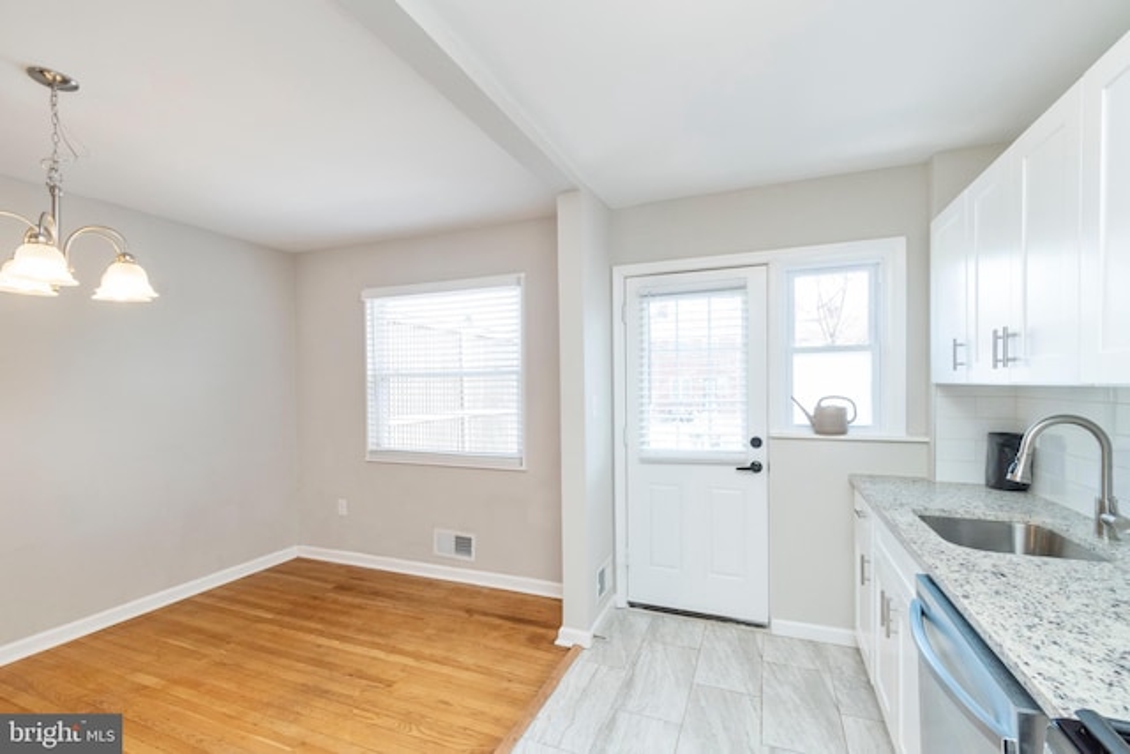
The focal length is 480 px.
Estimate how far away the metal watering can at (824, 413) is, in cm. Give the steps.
Endpoints: (794, 405), (856, 405)
Actual span ≈ 33.2 cm
Apparent span = 856 - 794 = 62 px
Distance = focal length * actual span / apparent span = 480 * 33.2 / 62 = 257.0 cm
